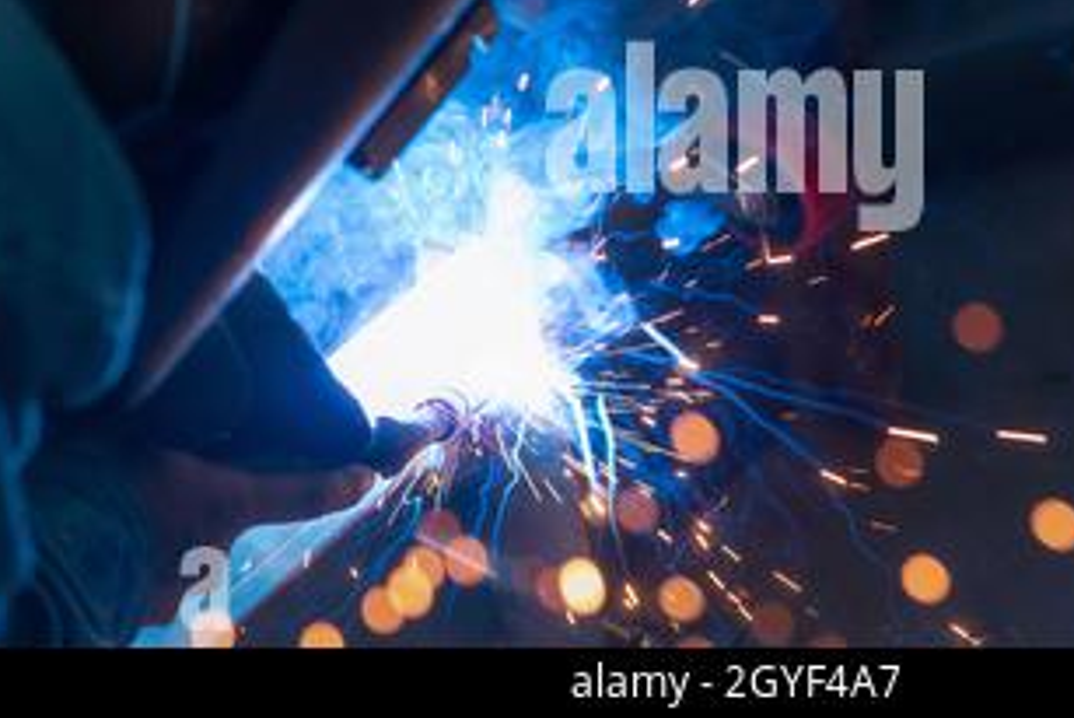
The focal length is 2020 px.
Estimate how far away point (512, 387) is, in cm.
102.8
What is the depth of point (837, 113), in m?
1.001
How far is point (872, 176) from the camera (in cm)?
100.1
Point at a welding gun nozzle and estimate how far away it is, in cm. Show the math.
Position in the image: (411, 436)
Opposite edges: (369, 464), (456, 411)
Apparent span = √((456 − 369)² + (464 − 411)²) = 102 px
Actual span ≈ 4.5 cm
Depth = focal length × actual span ÷ apparent span = 2020 × 4.5 ÷ 102 = 89.1 cm
